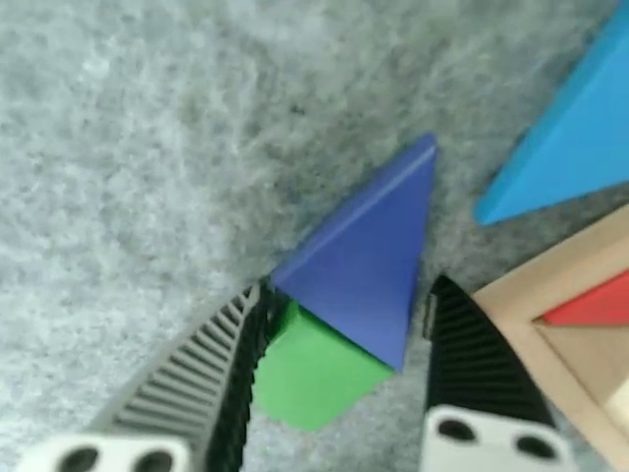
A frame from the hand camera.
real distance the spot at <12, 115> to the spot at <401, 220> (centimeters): 8.1
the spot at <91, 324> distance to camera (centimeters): 11.8
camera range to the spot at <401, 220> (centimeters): 9.5
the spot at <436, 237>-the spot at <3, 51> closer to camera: spot at <3, 51>
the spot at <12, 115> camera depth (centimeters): 8.7
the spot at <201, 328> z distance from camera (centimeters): 9.9
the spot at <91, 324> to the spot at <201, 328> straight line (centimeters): 3.9
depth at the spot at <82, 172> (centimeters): 9.4
